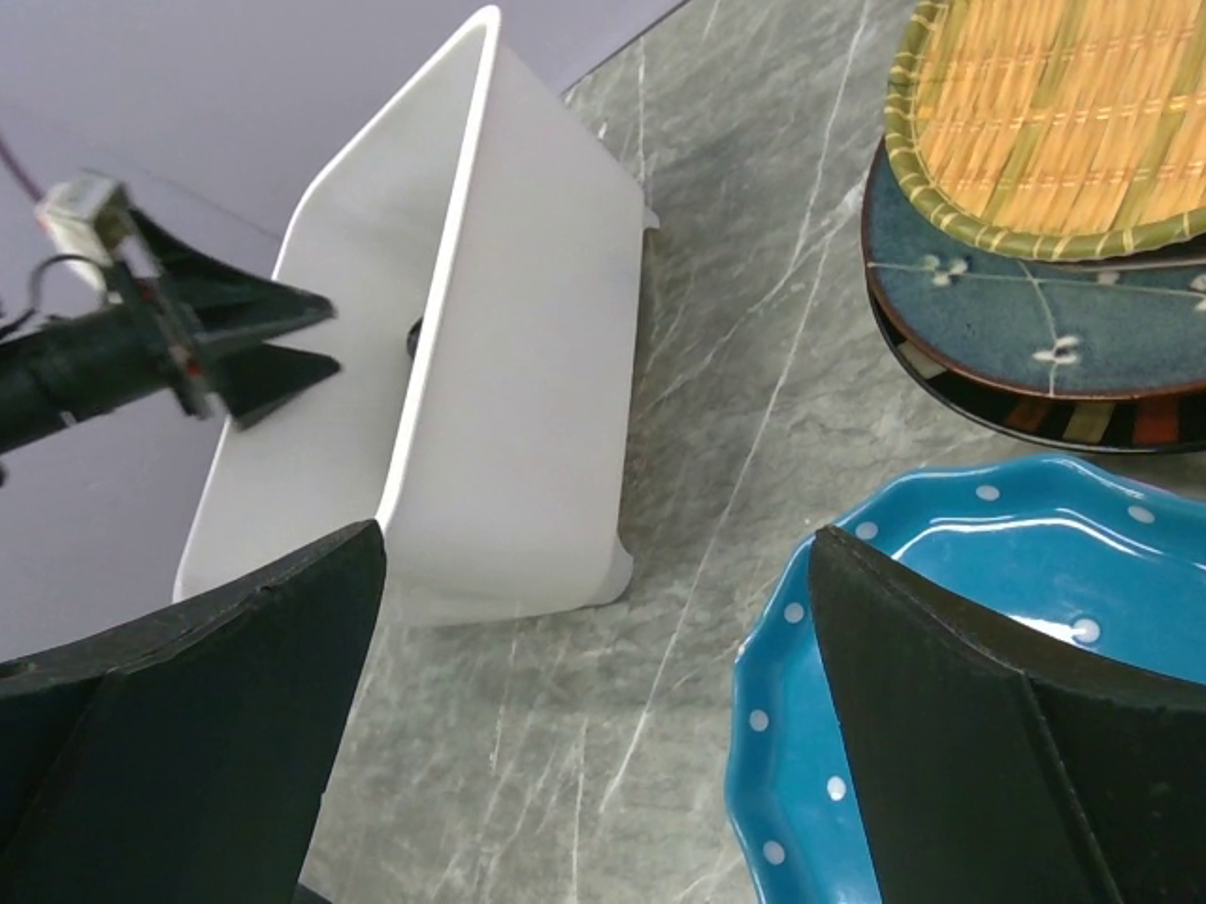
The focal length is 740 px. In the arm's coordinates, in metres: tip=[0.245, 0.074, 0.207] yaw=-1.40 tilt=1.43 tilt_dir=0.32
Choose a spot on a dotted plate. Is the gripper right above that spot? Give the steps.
Dotted plate: at (1086, 554)
Where the gripper would land: (994, 680)
Gap right in the image ≈ 0.049 m
Gap up in the image ≈ 0.028 m
Image right, in the arm's axes = (cos(yaw), sin(yaw)) = (cos(-1.40), sin(-1.40)) = (0.170, -0.985)
Image up, in the arm's axes = (-sin(yaw), cos(yaw)) = (0.985, 0.170)
Move = gap right · image right + gap up · image up = 0.049 · (0.170, -0.985) + 0.028 · (0.985, 0.170) = (0.036, -0.044) m
Target = tip + move = (0.245, 0.074) + (0.036, -0.044) = (0.281, 0.030) m
Length of the move = √(0.036² + (-0.044)²) = 0.057 m
Lined up (within 0.02 m)? 0.057 ≥ 0.02, so no
